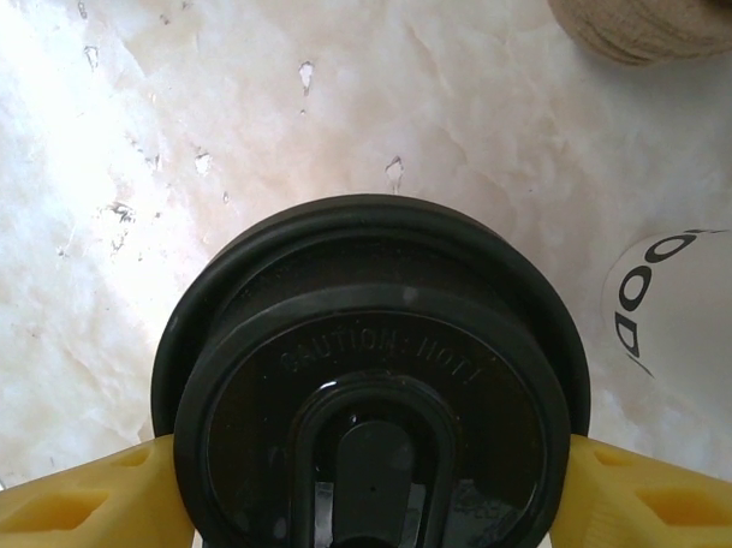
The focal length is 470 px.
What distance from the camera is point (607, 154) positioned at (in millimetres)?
202

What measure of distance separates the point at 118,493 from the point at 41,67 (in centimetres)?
17.8

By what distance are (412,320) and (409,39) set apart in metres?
0.150

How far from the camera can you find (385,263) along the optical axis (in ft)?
0.263

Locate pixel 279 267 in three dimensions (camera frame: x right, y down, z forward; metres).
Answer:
(-0.016, -0.001, 0.086)

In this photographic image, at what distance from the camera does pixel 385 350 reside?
0.253 feet

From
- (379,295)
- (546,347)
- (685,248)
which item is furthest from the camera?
(685,248)

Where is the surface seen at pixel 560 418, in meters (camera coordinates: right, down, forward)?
(0.034, 0.025, 0.081)

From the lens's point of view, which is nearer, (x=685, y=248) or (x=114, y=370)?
(x=685, y=248)

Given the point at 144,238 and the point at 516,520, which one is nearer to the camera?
the point at 516,520

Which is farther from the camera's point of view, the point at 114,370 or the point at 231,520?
the point at 114,370

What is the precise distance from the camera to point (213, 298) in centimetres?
9.1

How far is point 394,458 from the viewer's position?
8.0cm

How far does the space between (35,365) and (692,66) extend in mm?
307

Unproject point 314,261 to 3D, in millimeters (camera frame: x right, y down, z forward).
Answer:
(-9, -2, 84)

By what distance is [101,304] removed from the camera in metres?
0.198

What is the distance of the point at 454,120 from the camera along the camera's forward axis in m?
0.195

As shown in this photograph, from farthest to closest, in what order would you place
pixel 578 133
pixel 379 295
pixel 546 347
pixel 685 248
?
pixel 578 133 → pixel 685 248 → pixel 546 347 → pixel 379 295

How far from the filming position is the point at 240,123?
18.9cm

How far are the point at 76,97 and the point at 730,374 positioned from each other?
0.242 meters

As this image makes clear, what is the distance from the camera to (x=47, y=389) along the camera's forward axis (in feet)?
0.668

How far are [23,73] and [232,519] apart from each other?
0.185 meters

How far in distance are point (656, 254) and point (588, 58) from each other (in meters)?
0.085
